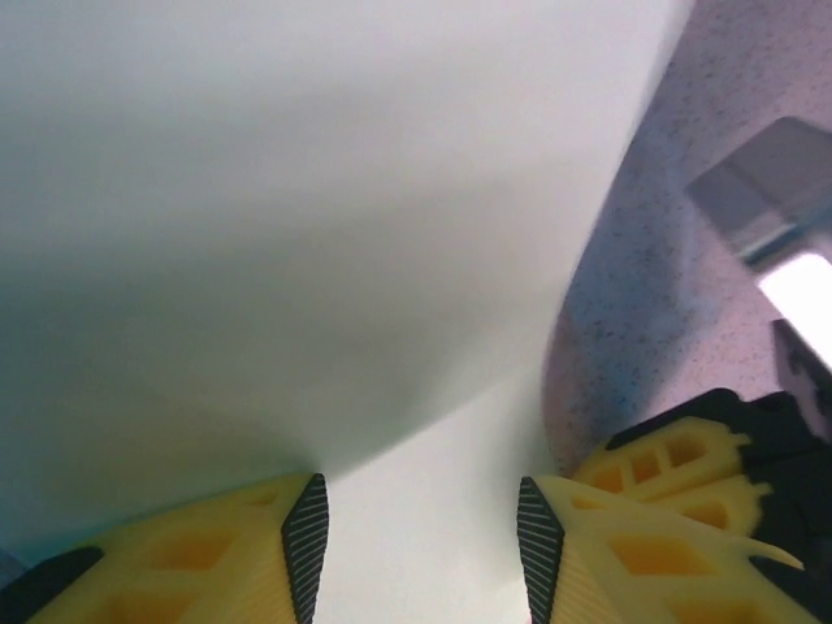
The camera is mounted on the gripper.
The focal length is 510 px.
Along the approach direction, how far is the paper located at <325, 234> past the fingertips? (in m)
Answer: 0.021 meters
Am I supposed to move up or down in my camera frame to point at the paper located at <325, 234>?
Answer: up
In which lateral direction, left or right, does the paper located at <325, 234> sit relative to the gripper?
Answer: left
